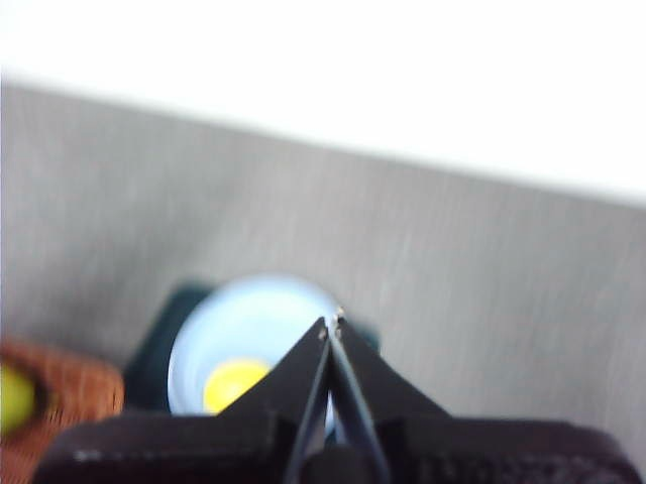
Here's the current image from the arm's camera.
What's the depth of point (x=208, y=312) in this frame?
roughly 0.536 m
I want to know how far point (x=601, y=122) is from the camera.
roughly 0.648 m
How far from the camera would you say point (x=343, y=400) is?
roughly 0.103 m
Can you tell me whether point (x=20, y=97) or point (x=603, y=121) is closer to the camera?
point (x=603, y=121)
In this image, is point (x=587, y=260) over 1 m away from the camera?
no
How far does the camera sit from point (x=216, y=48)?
roughly 0.726 m
